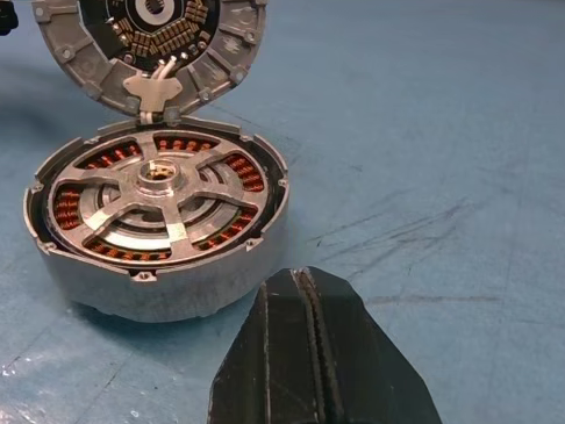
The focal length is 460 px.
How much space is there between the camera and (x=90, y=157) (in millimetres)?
180

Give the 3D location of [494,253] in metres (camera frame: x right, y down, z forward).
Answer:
(0.092, 0.019, 0.207)

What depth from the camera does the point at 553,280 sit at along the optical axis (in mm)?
198

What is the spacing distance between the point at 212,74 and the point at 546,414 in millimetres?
179

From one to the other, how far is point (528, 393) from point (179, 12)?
7.73 inches

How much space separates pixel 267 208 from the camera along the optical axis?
16.9 centimetres

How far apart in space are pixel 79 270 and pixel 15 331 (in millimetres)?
45

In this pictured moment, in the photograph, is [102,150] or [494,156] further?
[494,156]

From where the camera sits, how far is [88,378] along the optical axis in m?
0.14

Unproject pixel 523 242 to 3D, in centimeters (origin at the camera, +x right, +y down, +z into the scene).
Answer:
(10.8, 1.4, 21.4)

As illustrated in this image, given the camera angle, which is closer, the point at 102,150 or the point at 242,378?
the point at 242,378

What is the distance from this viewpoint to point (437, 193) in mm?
237

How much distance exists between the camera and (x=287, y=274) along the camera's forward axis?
0.10m

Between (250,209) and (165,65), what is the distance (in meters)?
0.08

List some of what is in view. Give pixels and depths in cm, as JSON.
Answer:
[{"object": "motor housing", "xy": [152, 225], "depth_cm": 15.7}]

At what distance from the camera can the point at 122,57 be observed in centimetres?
19.2

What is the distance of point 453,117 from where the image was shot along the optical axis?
29.6cm

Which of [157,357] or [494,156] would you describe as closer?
[157,357]
